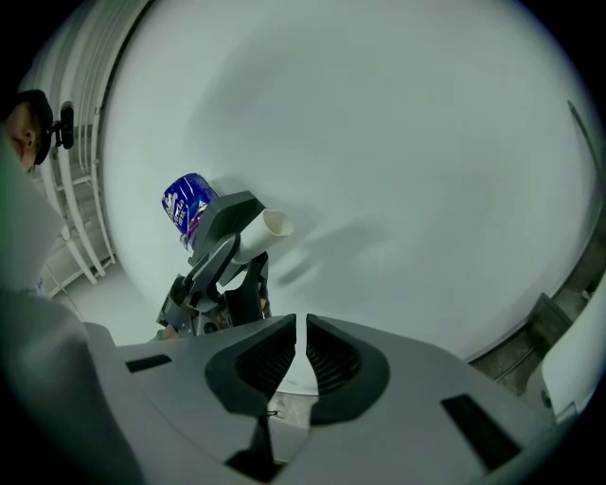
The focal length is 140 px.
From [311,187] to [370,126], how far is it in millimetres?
124

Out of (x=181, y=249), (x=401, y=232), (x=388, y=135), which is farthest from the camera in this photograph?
(x=181, y=249)

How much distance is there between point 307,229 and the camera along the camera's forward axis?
0.815ft

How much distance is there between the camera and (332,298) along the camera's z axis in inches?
11.86

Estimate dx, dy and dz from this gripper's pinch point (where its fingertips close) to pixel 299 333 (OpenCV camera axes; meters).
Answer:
(-0.001, 0.223, 0.291)

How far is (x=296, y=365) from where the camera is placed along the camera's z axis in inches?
20.96

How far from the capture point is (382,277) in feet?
0.812

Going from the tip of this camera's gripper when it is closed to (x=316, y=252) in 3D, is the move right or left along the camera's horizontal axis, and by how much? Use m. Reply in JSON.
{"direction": "right", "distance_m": 0.034}

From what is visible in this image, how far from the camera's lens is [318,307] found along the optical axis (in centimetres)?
32.4

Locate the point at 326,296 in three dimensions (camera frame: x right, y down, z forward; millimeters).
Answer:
(53, 115, 303)

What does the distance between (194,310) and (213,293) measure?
0.041 metres

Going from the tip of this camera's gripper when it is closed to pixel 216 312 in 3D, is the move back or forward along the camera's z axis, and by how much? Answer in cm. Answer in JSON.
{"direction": "forward", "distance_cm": 8.4}

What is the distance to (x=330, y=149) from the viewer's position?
18.3cm

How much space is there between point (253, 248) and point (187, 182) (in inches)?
6.67

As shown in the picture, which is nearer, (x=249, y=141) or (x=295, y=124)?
(x=295, y=124)

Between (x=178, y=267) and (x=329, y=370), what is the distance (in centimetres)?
62.3

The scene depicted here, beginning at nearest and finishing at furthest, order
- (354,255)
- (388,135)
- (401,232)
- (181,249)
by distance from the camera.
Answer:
(388,135) < (401,232) < (354,255) < (181,249)

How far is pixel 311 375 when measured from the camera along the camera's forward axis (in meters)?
0.565

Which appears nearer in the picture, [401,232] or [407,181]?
[407,181]

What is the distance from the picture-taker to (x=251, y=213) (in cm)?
26.3

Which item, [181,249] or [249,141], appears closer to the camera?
[249,141]

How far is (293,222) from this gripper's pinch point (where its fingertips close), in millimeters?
170

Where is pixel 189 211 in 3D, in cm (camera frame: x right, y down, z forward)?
(-17.6, -5.1, 18.8)

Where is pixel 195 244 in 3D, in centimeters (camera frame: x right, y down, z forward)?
(-17.8, 0.2, 20.7)

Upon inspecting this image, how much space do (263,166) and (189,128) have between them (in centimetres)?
22.1

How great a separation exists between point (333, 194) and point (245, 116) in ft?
0.668

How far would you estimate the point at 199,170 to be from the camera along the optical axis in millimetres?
253
